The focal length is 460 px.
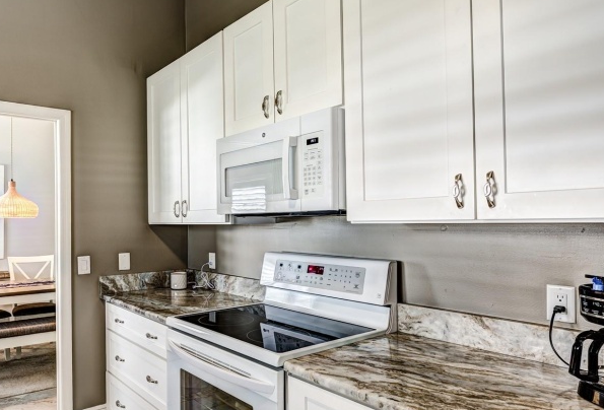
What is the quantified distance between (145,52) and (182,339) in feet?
6.80

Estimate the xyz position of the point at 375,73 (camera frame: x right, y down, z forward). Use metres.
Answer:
(0.25, -0.45, 1.63)

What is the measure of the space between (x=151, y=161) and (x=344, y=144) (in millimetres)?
1713

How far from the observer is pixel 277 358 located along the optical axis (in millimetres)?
1504

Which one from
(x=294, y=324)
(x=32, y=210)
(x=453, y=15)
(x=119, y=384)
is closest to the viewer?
(x=453, y=15)

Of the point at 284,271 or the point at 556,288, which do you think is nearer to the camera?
the point at 556,288

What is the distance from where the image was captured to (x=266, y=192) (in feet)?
6.58

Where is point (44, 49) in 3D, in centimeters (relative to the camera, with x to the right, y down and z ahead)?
(-156, -94, 267)

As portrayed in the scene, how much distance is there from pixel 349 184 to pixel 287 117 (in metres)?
0.46

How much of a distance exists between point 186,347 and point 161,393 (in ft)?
1.57

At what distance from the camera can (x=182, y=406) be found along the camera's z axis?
2.01 m

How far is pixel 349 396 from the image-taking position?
50.9 inches

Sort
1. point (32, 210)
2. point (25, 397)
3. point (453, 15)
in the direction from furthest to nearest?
point (32, 210) > point (25, 397) > point (453, 15)

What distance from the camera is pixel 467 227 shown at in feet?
5.75

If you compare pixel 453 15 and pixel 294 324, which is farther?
pixel 294 324

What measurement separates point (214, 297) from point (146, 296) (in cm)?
44

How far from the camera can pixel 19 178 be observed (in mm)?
5469

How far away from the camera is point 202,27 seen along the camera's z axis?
125 inches

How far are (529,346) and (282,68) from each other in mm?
1391

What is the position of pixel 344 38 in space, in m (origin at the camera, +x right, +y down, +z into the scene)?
(0.15, -0.62, 1.74)

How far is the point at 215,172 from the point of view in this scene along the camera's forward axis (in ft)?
7.84

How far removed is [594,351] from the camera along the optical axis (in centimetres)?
123

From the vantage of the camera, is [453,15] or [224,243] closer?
[453,15]
